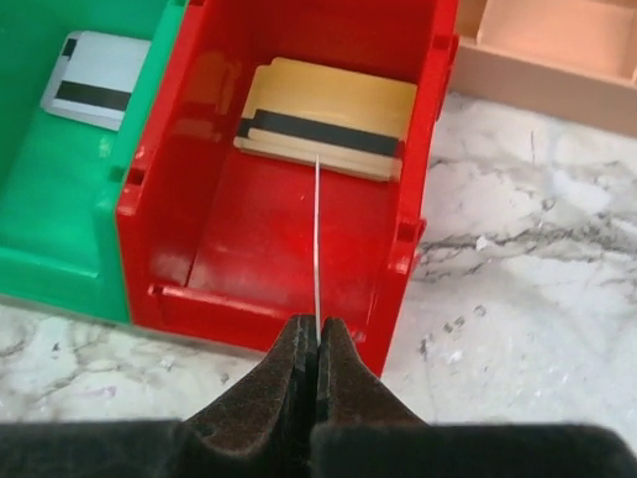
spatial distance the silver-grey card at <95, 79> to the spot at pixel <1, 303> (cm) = 13.8
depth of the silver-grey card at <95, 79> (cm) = 32.4
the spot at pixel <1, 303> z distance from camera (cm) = 29.5
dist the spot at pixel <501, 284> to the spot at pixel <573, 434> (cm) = 25.9
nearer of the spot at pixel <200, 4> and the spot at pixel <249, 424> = spot at pixel <249, 424>
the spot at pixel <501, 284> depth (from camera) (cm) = 27.8
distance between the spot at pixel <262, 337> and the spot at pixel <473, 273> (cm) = 11.7
